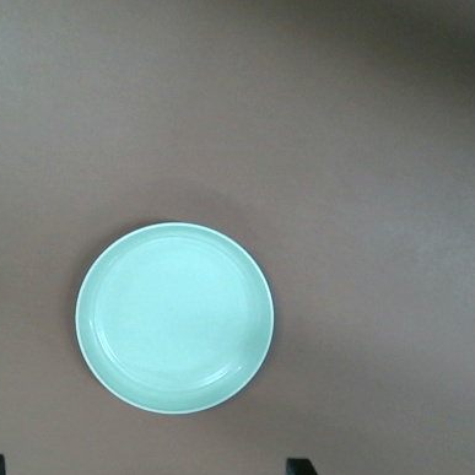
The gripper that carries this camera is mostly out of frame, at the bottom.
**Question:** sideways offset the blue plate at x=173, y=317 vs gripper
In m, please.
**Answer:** 0.006 m right

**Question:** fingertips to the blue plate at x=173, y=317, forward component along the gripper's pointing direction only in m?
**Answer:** about 0.335 m

